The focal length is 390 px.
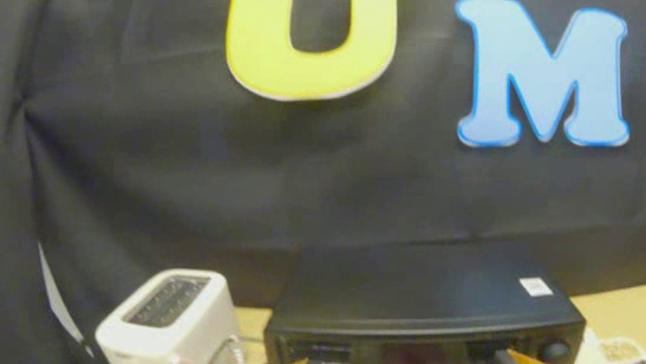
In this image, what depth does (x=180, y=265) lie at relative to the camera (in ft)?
2.46

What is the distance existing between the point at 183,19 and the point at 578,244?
2.985 ft

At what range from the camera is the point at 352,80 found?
1.972 ft

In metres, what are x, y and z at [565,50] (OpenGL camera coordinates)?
(0.417, 0.277, -0.533)

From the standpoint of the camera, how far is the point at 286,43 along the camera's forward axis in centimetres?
60.7

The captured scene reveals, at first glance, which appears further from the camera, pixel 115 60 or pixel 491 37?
pixel 115 60

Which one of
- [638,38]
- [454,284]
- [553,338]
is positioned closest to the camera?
[553,338]

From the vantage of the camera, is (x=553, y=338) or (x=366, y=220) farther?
(x=366, y=220)

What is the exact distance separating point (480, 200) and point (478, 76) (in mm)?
249

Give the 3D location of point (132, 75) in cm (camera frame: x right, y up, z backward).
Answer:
(-38.6, 23.6, -65.6)

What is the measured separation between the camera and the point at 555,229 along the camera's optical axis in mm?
608

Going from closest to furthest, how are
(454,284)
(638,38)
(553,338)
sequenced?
(553,338), (454,284), (638,38)

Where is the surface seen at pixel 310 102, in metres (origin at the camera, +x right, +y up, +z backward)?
(-0.025, 0.152, -0.628)

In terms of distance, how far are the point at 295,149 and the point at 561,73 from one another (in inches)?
19.63

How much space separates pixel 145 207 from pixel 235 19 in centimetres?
44.1

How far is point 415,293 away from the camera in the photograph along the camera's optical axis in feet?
1.33

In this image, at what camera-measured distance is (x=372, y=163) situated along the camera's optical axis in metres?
0.64

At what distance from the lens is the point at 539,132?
582mm

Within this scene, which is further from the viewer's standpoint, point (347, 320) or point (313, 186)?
point (313, 186)

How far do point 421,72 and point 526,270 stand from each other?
39.3cm

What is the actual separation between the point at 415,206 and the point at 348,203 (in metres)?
0.12

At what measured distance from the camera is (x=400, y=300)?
39.5 cm

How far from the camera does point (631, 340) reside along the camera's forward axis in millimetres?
407
